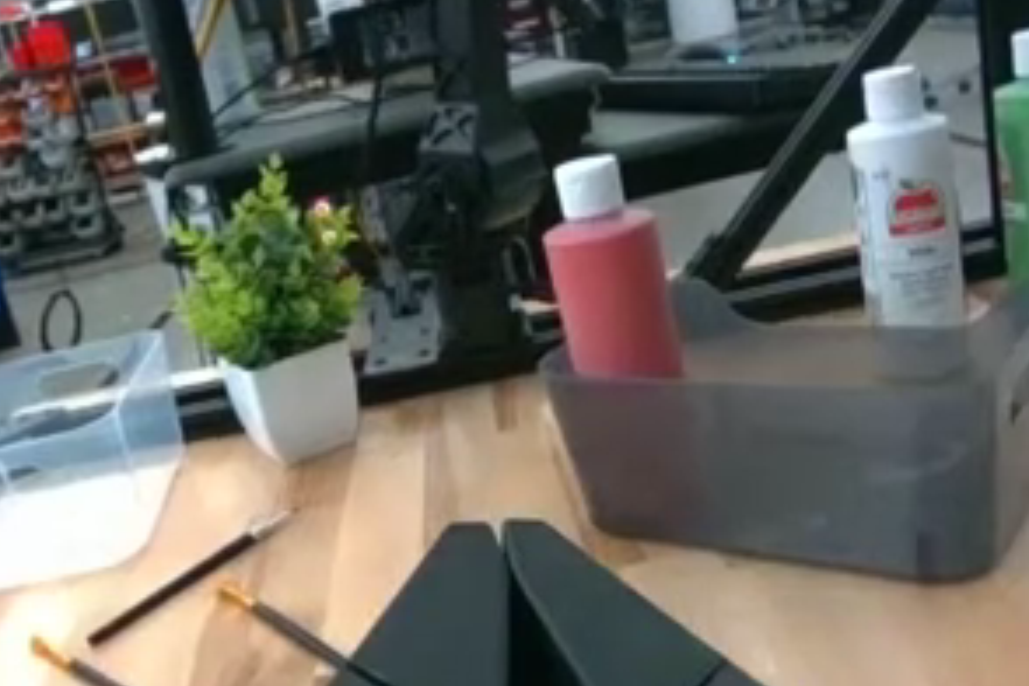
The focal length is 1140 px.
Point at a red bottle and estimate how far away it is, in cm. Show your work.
Location: (607, 253)
Endpoints: (585, 158), (628, 374)
Size in pixels = √((628 - 585)² + (374 - 158)²) = 220 px
Physical size ≈ 9.9 cm
Distance from the camera = focal length · physical size / size in pixels = 1140 · 9.9 / 220 = 51.3 cm
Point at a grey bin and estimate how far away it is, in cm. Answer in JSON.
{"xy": [848, 442], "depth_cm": 43.7}
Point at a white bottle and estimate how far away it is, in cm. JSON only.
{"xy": [901, 145], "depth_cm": 52.7}
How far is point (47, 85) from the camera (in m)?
4.582
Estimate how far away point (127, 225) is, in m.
4.831
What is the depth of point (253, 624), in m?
0.524
